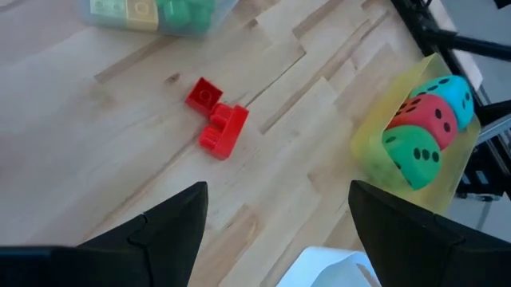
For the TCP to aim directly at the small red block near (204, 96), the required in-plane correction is 0.073 m to the left and 0.007 m up.
